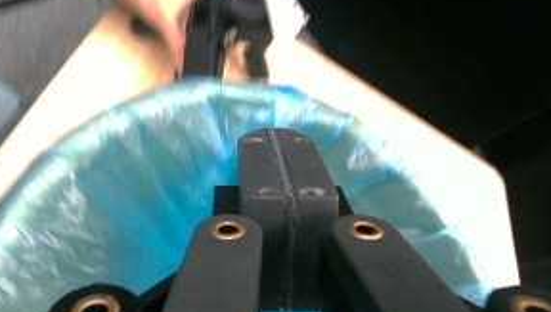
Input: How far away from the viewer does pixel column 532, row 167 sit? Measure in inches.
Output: It's 58.7 in away.
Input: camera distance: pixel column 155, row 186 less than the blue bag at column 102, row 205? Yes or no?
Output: No
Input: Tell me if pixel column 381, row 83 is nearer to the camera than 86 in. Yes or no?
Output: Yes
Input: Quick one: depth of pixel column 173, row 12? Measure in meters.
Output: 0.370 m, roughly.
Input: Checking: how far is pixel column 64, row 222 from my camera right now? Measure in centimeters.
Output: I'd say 12.1 cm.
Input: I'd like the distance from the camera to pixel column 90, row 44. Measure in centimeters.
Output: Estimated at 38.0 cm.
